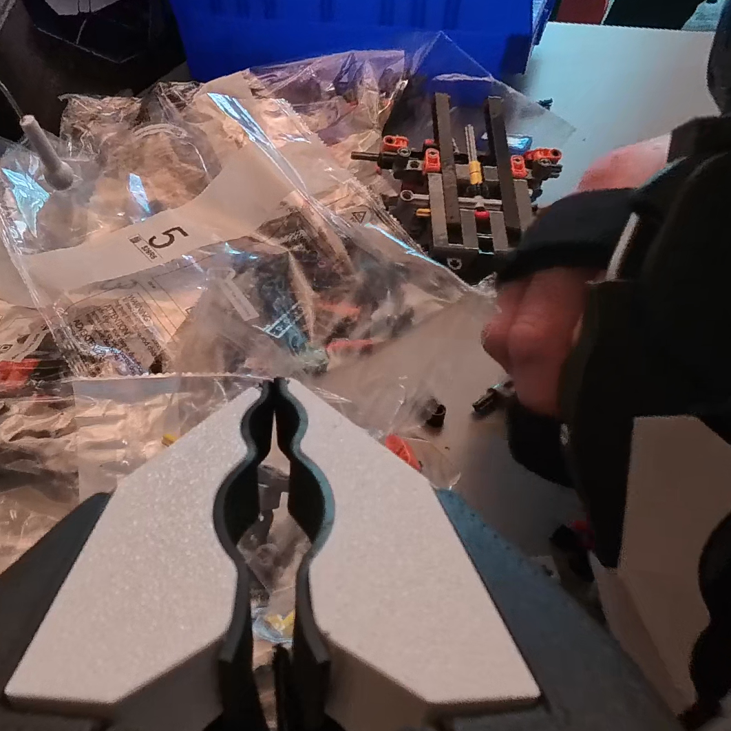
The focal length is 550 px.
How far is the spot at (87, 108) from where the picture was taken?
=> Approximately 38.1 centimetres.
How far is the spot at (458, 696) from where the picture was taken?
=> Approximately 6.1 centimetres.
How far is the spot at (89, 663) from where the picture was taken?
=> Approximately 5.8 centimetres.
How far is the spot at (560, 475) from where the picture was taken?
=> Approximately 20.2 centimetres.
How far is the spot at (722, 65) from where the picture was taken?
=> Approximately 14.8 centimetres.
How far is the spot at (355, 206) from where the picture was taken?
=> Approximately 32.5 centimetres.
